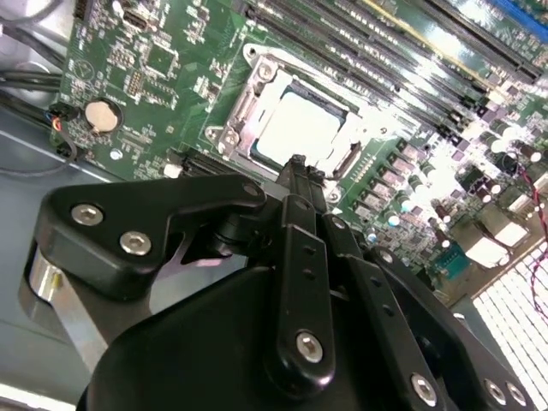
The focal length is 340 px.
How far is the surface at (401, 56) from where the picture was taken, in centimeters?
The surface at (401, 56) sits about 19.1 centimeters away.

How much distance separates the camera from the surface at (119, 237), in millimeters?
Roughly 70 millimeters from the viewpoint.

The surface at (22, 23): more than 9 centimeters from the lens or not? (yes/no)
yes

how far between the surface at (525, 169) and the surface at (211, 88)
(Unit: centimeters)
Estimated: 21.1 centimeters.

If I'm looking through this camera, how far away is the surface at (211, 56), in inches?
The surface at (211, 56) sits about 7.8 inches away.

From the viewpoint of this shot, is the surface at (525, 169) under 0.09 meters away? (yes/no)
no

